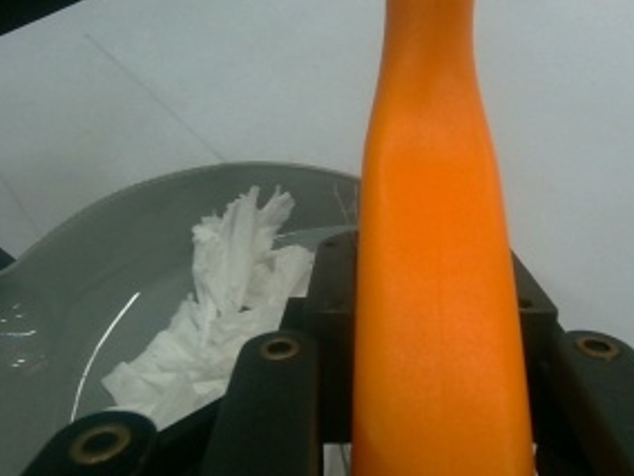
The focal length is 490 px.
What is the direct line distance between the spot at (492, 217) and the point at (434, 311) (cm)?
1.9 cm
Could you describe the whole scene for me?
A dark gripper holds something with a smooth orange handle in the foreground. Behind it, a crumpled piece of white tissue or paper lies in a shallow, glossy grey dish. The dish rests on a pale surface with faint lines on it.
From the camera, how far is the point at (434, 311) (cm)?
7.1 cm
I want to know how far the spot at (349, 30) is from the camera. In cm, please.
30.7 cm
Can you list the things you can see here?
An orange handle, black gripper parts, a grey dish, crumpled white tissue or paper, and a pale surface.
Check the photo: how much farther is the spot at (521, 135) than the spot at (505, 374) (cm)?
16.7 cm
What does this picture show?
It shows a black gripper holding an orange-handled object next to a grey dish with crumpled white tissue or paper in it.
